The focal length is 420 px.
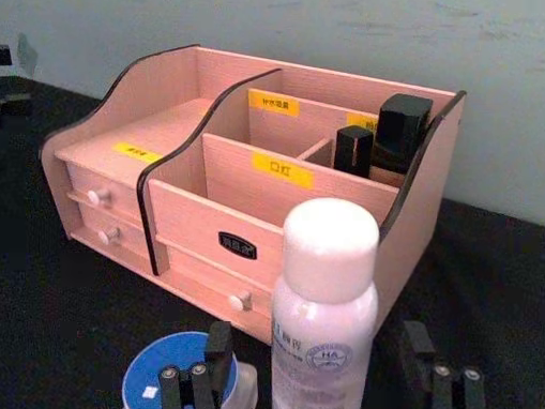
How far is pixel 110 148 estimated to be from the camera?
354mm

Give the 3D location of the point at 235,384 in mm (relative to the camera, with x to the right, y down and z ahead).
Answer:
(-17, 84, 197)

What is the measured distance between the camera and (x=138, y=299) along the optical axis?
0.32 meters

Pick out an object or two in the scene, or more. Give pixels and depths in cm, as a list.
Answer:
- jar (148, 370): 20.5 cm

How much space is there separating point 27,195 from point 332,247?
417 millimetres

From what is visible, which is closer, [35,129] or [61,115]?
[35,129]

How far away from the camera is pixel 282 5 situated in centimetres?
46.4

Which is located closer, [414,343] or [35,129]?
[414,343]

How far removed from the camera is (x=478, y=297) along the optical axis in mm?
316

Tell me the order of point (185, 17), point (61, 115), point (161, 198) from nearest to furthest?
point (161, 198)
point (185, 17)
point (61, 115)

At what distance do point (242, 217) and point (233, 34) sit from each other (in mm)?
342

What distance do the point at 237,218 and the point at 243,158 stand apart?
68 mm

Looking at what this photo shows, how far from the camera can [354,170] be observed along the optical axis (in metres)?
0.29

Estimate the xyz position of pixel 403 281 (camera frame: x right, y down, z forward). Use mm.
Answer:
(100, 59, 318)

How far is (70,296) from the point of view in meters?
0.33

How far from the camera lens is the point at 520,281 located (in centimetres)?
33.0

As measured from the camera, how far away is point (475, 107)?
400mm

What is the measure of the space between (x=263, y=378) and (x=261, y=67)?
276mm
